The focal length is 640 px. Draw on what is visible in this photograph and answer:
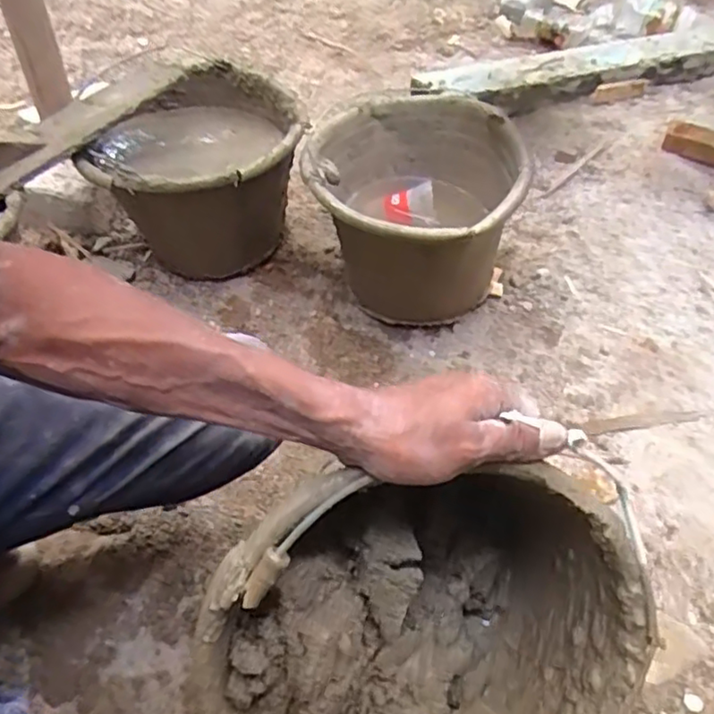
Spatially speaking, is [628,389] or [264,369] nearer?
[264,369]

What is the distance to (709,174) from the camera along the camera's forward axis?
1.11 metres

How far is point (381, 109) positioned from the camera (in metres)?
0.90

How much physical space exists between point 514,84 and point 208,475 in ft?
3.21

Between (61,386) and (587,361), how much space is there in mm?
668

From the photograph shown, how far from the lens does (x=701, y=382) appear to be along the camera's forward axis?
0.81 meters

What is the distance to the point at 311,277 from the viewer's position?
38.08 inches

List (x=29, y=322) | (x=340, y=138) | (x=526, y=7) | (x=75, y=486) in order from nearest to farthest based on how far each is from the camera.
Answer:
(x=29, y=322) → (x=75, y=486) → (x=340, y=138) → (x=526, y=7)

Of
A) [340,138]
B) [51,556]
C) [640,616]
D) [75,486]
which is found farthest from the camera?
[340,138]

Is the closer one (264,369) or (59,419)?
(264,369)

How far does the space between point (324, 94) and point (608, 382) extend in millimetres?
858

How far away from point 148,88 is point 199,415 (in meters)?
0.63

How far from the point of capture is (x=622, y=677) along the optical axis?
0.43 m

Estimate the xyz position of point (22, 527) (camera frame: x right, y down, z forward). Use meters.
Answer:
(-0.245, 0.125, 0.467)

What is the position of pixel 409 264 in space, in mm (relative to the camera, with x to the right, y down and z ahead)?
(64, -113, 780)

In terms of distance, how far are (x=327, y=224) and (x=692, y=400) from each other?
595mm

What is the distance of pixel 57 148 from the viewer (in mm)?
802

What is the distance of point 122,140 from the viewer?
2.999 ft

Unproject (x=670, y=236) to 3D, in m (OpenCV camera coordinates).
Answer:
(0.506, -0.194, 1.026)

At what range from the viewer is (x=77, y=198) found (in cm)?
100.3

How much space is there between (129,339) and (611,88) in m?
1.17

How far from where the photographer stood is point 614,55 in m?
1.24
